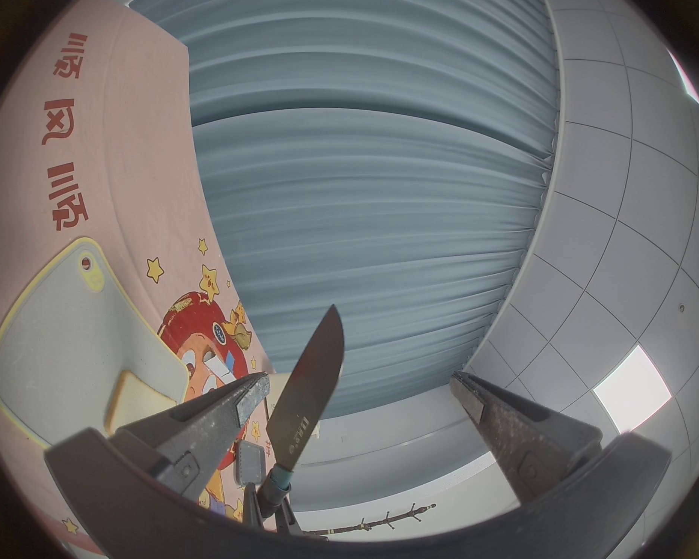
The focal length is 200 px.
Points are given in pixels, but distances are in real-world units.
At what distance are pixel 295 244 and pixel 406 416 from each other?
2822 millimetres

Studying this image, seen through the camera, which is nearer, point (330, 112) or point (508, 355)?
point (330, 112)

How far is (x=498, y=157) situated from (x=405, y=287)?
1.082m

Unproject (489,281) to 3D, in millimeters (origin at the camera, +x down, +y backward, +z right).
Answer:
(16, -1554, 1280)

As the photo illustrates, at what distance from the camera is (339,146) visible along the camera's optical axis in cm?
76.8

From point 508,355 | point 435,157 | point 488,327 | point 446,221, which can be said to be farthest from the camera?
point 488,327

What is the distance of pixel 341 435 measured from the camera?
2226 mm

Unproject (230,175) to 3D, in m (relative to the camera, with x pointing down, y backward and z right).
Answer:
(-0.459, -0.718, -0.522)

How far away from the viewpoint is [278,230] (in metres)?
0.939

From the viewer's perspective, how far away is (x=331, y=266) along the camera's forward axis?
1.127m

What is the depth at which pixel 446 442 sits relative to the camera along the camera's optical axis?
2.025m

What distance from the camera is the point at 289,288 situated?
114.7 cm

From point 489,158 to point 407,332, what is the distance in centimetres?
146.0

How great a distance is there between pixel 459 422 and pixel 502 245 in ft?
8.478

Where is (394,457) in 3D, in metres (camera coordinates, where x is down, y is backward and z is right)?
(2.326, -1.954, 0.580)

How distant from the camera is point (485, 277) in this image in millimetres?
1514

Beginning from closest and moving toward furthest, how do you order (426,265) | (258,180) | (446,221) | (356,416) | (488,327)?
(258,180) → (446,221) → (426,265) → (488,327) → (356,416)

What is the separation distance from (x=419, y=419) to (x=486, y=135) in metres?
3.267

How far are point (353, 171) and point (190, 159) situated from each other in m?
0.722

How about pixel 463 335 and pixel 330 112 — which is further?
pixel 463 335

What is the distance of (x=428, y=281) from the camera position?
54.00 inches

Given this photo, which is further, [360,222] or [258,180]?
[360,222]

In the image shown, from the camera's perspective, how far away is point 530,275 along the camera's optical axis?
1.463 m
